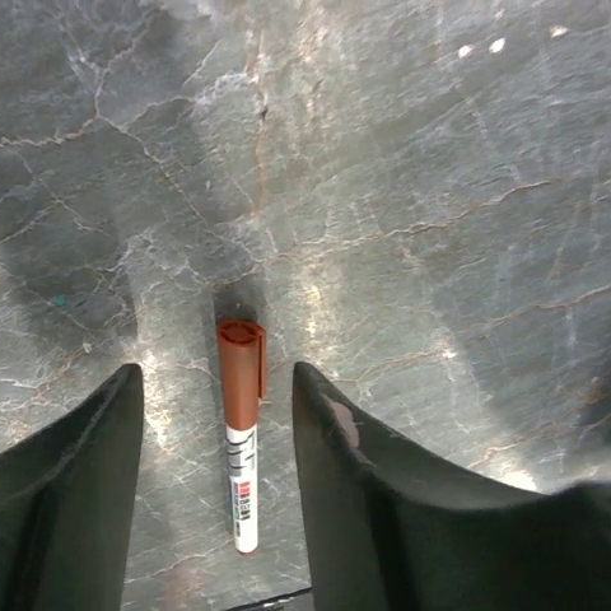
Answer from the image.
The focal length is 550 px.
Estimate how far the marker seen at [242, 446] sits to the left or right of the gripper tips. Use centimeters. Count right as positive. 0.8
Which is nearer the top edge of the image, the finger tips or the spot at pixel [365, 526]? the finger tips
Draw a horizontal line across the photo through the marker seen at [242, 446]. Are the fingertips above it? yes
